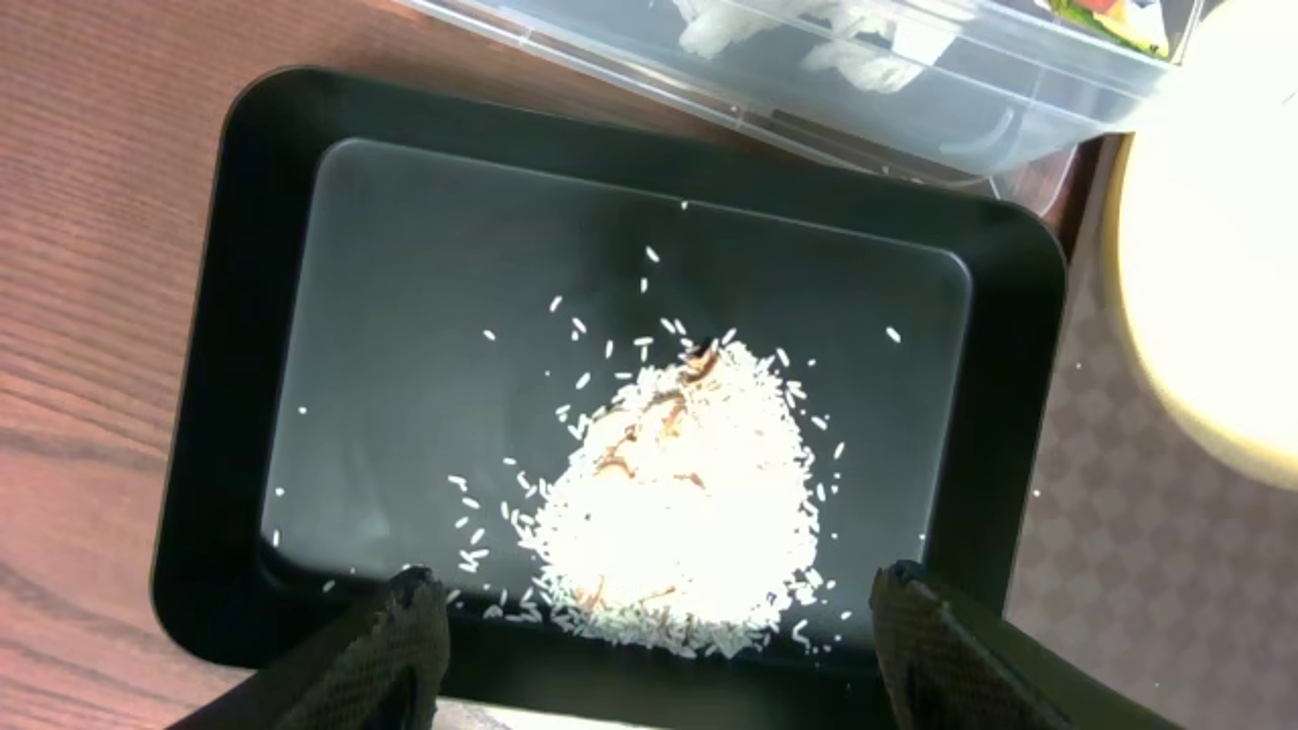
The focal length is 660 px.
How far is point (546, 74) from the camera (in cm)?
24.0
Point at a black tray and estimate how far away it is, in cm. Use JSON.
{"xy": [242, 366], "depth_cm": 21.9}
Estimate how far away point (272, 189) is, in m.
0.218
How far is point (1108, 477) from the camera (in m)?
0.257
